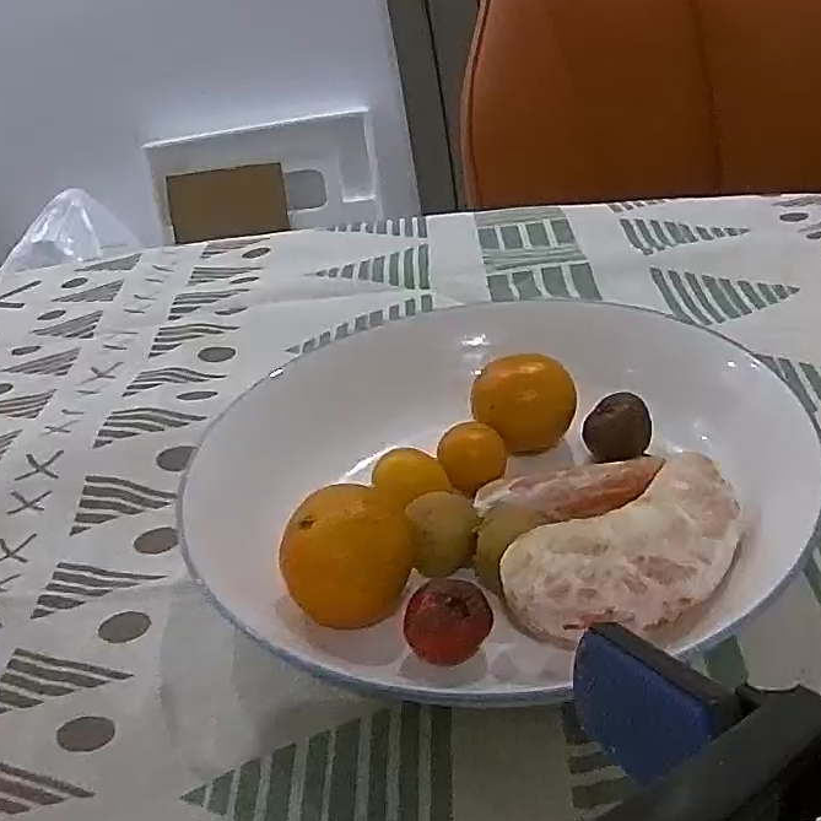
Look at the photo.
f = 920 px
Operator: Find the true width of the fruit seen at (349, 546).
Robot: Around 3.8 centimeters across.
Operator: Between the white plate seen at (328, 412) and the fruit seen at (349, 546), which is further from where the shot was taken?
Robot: I think the white plate.
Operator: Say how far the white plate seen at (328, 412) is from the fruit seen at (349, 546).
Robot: 9.9 centimeters or so.
